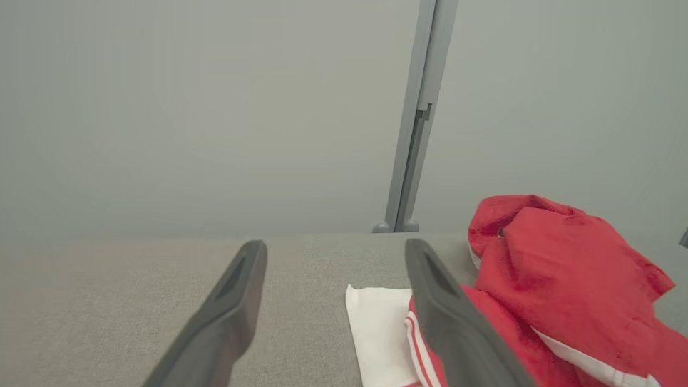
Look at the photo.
camera to the spot at pixel <52, 178> distance pls
(A) 22.4in (B) 12.2in
(A)

Where along the depth axis is the spot at pixel <16, 321>, counting from the camera?
(A) 10.2in (B) 17.9in
(A)

Camera-to-spot at pixel <88, 136> range?
(A) 22.1in (B) 12.5in
(A)

